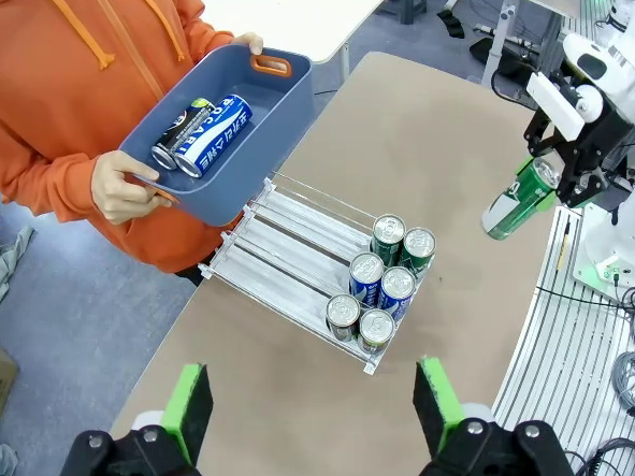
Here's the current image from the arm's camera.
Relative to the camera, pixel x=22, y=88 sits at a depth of 40.6 cm.
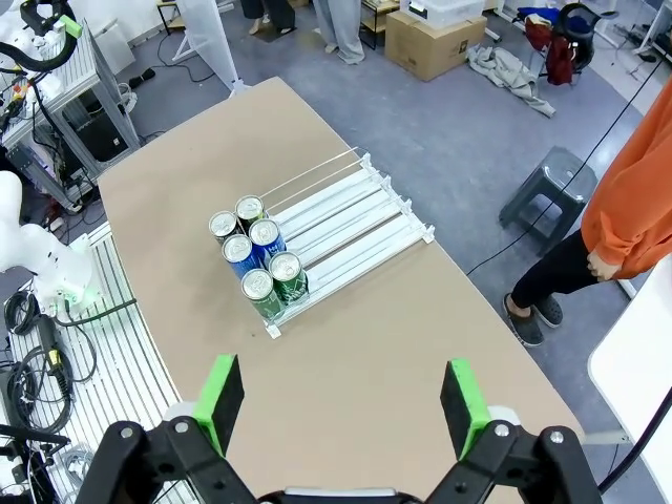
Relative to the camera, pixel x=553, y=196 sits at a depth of 143.7 cm.
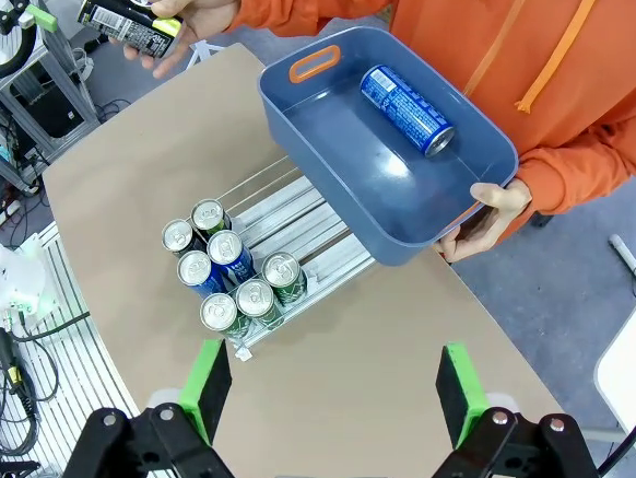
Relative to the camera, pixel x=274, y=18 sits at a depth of 47.5 cm.
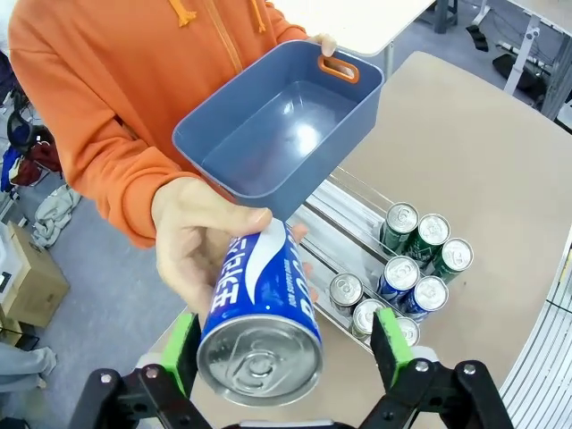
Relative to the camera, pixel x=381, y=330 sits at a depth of 12.6 cm.
